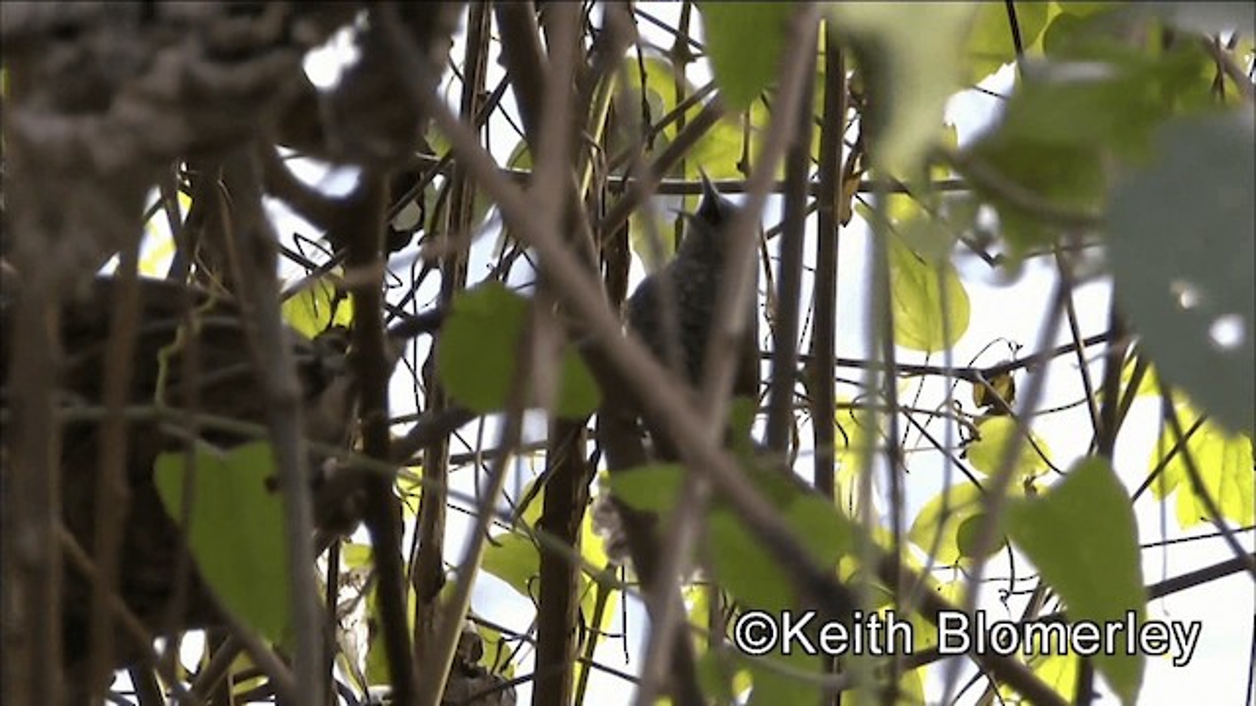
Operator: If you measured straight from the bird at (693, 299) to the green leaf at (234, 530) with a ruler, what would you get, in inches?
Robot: 12.6 inches.
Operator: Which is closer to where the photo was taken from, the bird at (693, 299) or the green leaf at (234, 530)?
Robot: The green leaf.
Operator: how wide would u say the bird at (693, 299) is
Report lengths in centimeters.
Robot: 5.6 centimeters.
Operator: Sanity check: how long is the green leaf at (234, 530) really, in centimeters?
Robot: 7.5 centimeters.
